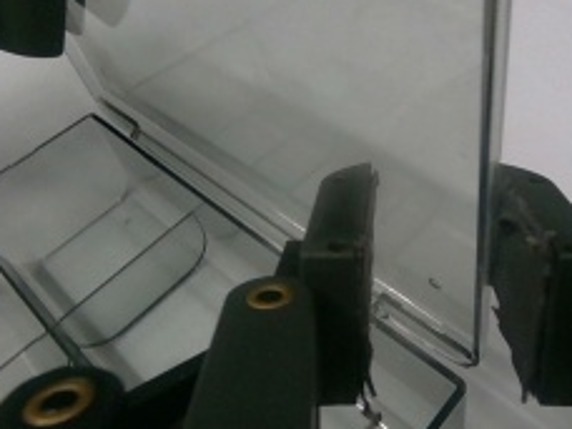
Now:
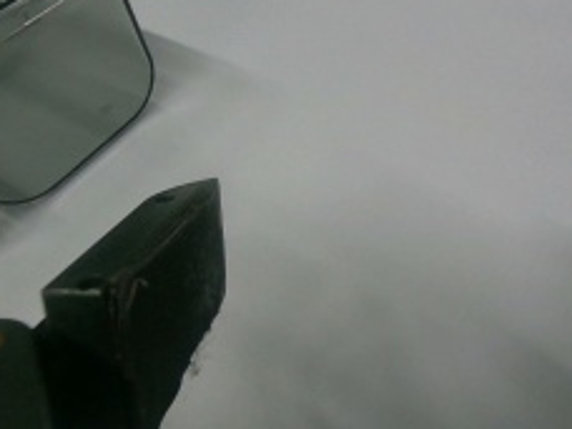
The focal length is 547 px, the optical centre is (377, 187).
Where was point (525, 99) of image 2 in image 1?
out of view
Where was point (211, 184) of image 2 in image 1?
on the gripper
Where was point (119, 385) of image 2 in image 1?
on the gripper
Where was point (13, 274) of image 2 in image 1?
out of view
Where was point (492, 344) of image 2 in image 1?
out of view
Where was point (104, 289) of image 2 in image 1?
on the gripper
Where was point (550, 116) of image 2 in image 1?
out of view
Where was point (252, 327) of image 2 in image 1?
out of view
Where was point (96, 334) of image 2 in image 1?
on the gripper
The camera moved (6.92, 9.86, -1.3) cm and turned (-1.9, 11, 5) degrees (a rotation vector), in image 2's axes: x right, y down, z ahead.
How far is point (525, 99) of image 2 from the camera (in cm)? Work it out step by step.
Match in image 1: out of view, so can't triangulate
Depth by eye: about 17.2 cm
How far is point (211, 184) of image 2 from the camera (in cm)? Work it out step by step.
Match in image 1: it moves with the camera, so can't triangulate
Depth by eye: about 9.2 cm
